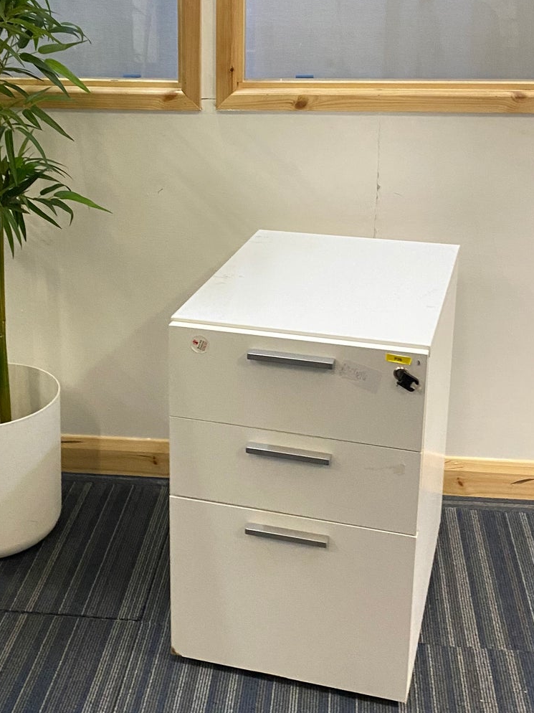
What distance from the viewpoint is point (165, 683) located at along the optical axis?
181cm

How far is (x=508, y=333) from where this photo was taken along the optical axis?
2308 mm

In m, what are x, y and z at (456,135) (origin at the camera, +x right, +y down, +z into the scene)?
(0.40, -0.47, 2.17)

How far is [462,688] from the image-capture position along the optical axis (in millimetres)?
1832

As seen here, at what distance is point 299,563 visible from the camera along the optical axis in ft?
5.68

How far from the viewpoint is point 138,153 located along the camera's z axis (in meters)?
2.21

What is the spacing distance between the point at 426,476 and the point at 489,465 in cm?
73

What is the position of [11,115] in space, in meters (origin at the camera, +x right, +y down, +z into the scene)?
(-0.49, -0.46, 1.88)

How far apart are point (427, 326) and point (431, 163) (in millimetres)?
669

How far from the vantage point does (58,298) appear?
234cm

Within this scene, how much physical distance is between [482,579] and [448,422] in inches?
15.4

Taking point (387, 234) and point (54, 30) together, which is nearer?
point (54, 30)

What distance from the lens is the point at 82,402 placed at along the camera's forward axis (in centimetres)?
243

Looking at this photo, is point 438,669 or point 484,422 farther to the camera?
point 484,422

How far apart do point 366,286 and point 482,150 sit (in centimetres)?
54

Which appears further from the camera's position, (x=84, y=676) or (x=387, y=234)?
(x=387, y=234)

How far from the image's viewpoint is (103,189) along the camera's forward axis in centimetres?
224

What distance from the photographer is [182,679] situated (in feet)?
5.97

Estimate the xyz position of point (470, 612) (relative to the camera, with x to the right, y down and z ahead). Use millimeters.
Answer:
(389, 490, 2033)

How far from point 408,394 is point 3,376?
96 cm

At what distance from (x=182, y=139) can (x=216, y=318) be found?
0.69 m
